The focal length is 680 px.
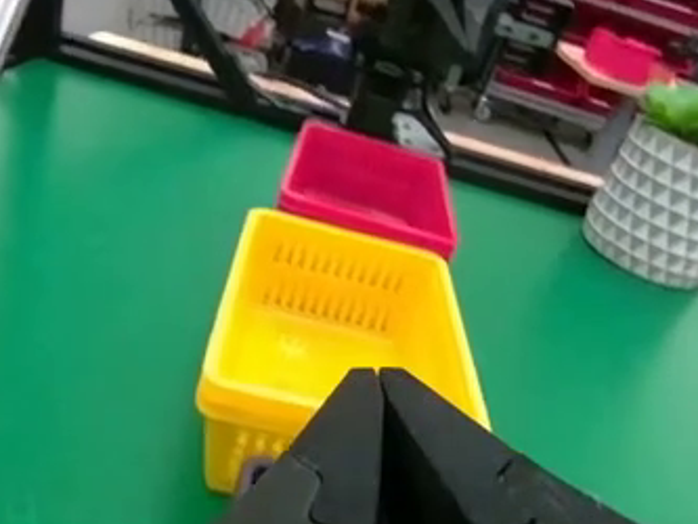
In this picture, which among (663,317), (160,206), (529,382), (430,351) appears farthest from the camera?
(663,317)

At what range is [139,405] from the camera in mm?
307

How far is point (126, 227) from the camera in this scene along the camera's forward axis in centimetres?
43.8

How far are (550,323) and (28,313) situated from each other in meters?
0.347

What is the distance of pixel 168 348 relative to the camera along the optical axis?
13.65 inches

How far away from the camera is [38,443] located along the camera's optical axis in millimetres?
272

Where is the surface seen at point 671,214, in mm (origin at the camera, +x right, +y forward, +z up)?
(274, 595, 40)

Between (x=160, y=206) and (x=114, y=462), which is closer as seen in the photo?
(x=114, y=462)

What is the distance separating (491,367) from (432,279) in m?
0.088

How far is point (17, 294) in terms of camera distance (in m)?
0.347

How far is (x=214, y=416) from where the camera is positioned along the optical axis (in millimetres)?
241

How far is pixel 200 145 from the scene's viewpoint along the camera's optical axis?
1.923 ft

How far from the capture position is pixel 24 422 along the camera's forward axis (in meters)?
0.279

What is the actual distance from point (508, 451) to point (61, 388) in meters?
0.272

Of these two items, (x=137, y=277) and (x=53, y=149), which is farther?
(x=53, y=149)

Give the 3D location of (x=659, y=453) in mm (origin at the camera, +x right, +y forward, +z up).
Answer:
(178, 400, -111)

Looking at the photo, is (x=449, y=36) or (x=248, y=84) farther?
(x=248, y=84)

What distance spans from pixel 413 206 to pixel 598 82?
75.93 inches

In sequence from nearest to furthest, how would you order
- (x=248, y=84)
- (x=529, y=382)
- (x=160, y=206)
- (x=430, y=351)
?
(x=430, y=351) < (x=529, y=382) < (x=160, y=206) < (x=248, y=84)

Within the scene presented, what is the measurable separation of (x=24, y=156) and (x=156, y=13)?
2280 millimetres

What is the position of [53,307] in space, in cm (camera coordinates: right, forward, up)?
(-15.6, 34.8, -2.4)

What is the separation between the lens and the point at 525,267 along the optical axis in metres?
0.570

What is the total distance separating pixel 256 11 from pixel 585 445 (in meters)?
2.517
